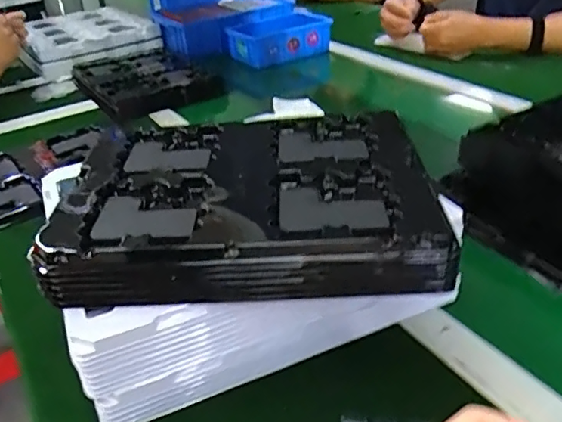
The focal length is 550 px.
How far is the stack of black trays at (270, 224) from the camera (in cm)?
47.4
